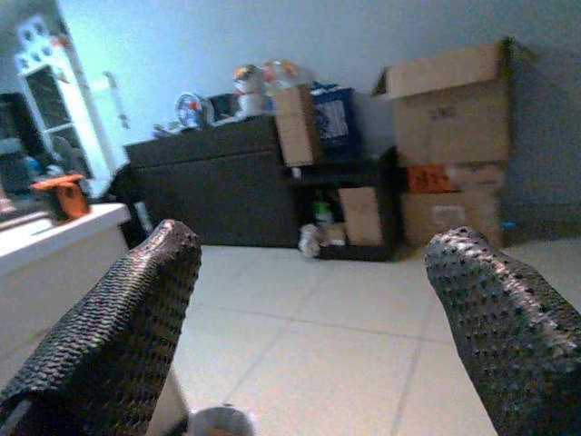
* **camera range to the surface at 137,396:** 6.5 centimetres.
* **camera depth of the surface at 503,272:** 7.3 centimetres.
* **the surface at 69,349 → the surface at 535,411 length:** 7.9 centimetres.
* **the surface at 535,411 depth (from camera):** 6.1 centimetres.
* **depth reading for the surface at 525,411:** 6.2 centimetres.
